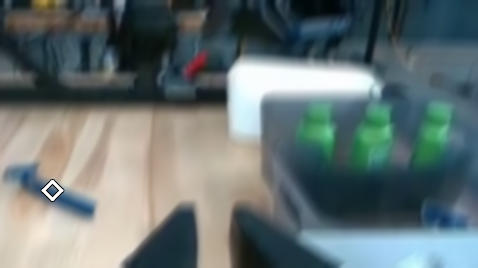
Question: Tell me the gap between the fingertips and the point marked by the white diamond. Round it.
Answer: The distance separating the point marked by the white diamond from the fingertips is 38 cm.

